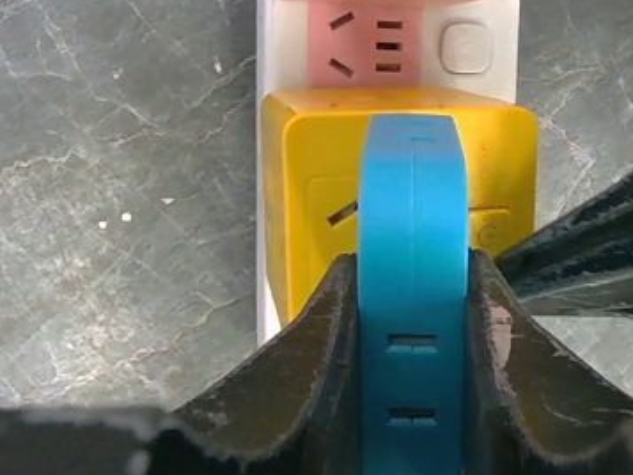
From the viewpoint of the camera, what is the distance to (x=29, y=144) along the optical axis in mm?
243

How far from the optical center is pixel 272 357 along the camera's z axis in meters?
0.095

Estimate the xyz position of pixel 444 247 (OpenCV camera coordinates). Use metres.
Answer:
(0.019, 0.001, 0.110)

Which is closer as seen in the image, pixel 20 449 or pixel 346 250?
pixel 20 449

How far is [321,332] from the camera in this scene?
0.104 metres

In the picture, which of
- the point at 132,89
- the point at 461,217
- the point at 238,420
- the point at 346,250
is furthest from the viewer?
the point at 132,89

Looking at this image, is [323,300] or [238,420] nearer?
[238,420]

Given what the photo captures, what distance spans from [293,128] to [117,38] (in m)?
0.101

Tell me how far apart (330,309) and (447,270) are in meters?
0.018

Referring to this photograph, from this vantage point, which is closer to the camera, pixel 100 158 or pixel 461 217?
pixel 461 217

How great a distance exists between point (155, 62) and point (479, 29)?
0.330ft

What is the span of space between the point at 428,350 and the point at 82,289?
181 millimetres

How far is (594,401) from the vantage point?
78 mm

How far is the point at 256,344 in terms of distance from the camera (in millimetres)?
268

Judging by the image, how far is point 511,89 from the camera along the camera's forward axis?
23.3cm

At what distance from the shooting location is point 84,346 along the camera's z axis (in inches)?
10.22

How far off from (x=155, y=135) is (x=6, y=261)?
0.059 meters

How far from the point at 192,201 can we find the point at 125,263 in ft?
0.094

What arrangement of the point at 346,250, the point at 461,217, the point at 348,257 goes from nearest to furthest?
the point at 461,217, the point at 348,257, the point at 346,250

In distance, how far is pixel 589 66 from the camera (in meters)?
0.264

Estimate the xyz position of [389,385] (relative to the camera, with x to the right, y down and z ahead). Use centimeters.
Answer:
(0.8, 1.6, 8.7)

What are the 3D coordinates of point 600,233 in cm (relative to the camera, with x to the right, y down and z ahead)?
(5.6, -0.1, 14.6)

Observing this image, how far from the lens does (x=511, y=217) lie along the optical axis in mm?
173
